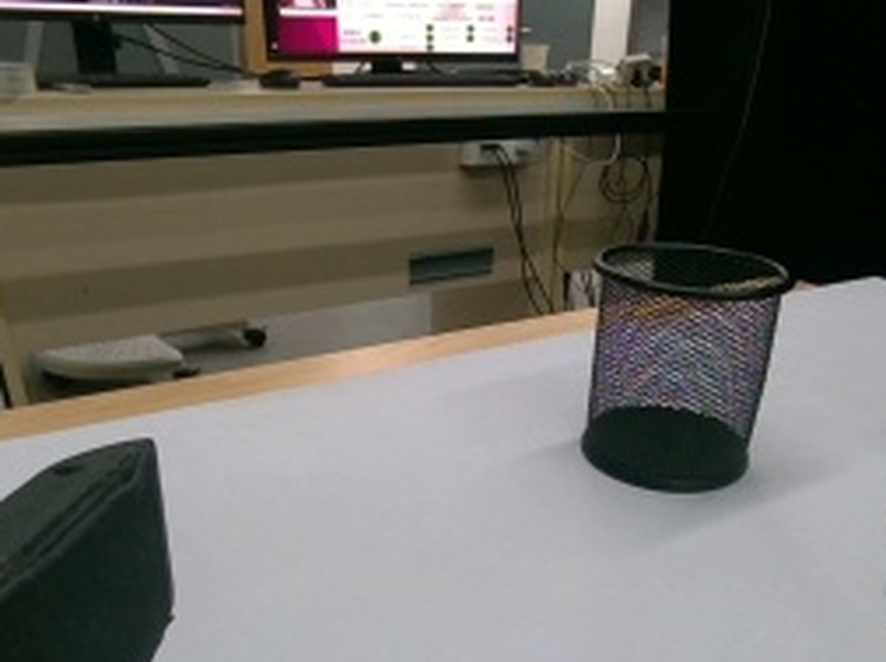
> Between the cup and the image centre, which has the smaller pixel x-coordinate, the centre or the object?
The centre
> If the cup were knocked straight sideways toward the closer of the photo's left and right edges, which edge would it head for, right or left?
Right
